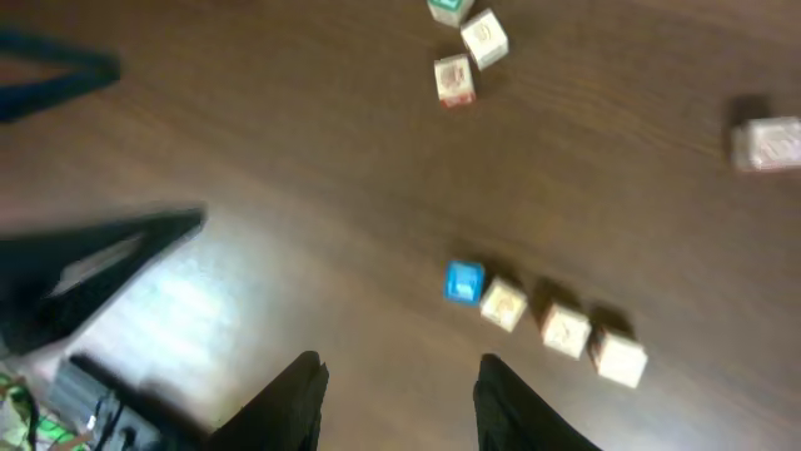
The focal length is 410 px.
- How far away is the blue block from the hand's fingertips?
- about 0.257 metres
